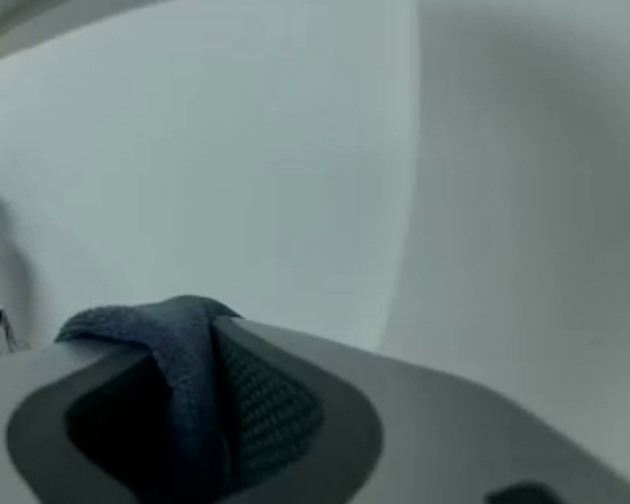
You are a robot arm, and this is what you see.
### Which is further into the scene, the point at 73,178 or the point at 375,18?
It would be the point at 73,178.

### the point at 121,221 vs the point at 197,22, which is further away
The point at 121,221 is more distant.

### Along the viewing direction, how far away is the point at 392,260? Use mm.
It's about 400 mm away.

